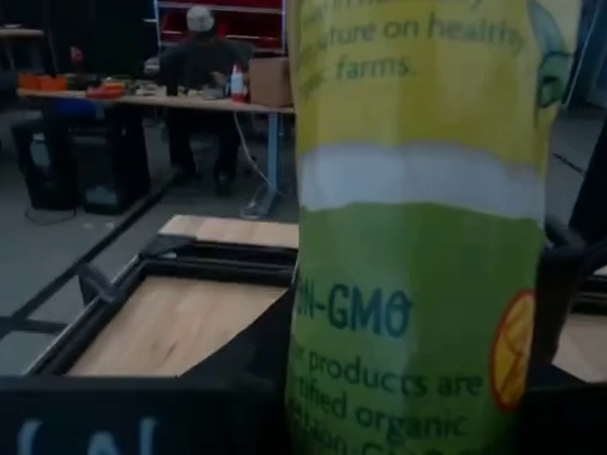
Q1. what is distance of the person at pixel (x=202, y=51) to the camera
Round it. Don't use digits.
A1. two hundred sixty-two centimetres

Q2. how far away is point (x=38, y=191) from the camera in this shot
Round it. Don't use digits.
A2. two hundred seventy-five centimetres

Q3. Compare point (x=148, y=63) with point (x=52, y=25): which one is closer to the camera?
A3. point (x=148, y=63)

